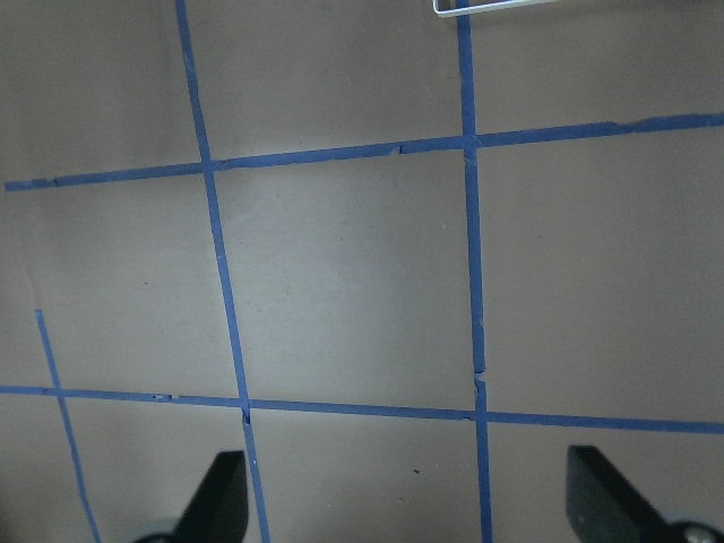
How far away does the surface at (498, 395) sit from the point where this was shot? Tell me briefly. Roughly 0.46 m from the viewpoint.
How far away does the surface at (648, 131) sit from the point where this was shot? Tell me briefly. Roughly 0.38 m from the viewpoint.
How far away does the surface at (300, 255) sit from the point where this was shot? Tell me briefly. Roughly 0.48 m from the viewpoint.
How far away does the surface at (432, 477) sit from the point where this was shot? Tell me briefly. Roughly 0.50 m from the viewpoint.
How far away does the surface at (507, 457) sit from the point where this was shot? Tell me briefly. Roughly 0.47 m from the viewpoint.
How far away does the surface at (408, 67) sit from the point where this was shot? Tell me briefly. Roughly 0.41 m from the viewpoint.
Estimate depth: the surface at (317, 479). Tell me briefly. Roughly 0.54 m.
